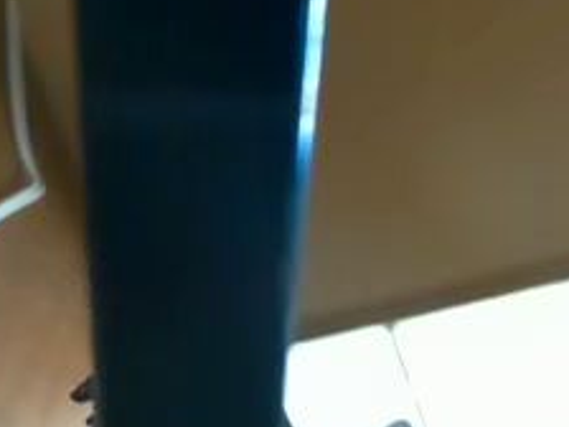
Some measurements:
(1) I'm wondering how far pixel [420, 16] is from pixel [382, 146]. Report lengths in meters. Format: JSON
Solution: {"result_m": 0.137}
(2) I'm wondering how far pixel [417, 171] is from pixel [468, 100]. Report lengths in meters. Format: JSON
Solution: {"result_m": 0.089}
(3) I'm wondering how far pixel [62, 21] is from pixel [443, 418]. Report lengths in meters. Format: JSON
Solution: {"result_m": 2.283}
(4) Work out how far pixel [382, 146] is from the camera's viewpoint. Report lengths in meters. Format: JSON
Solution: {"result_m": 0.862}
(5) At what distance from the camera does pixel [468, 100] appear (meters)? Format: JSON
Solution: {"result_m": 0.844}
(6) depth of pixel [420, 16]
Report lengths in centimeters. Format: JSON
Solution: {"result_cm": 81.1}
